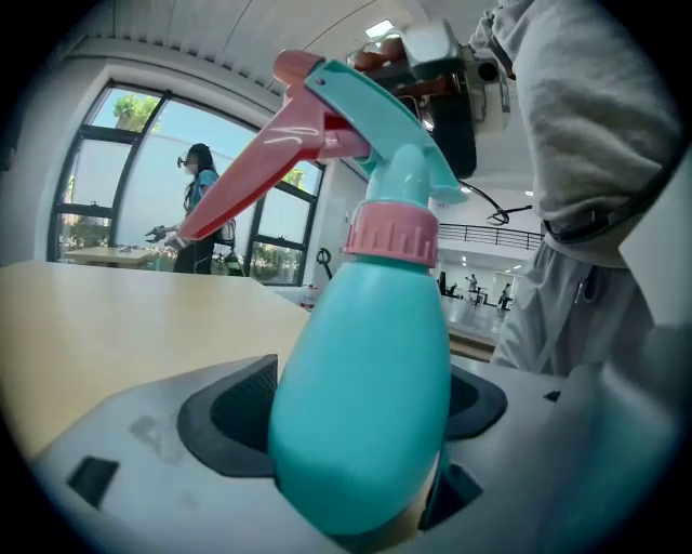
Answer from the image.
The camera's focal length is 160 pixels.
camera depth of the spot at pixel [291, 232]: 2.38 m
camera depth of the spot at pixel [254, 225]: 1.92 m
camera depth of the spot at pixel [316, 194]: 2.52 m
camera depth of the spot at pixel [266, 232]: 2.08 m
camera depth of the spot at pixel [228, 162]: 1.45 m
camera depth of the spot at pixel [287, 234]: 2.33 m
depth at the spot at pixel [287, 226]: 2.29 m
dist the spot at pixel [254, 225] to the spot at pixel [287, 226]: 0.49 m
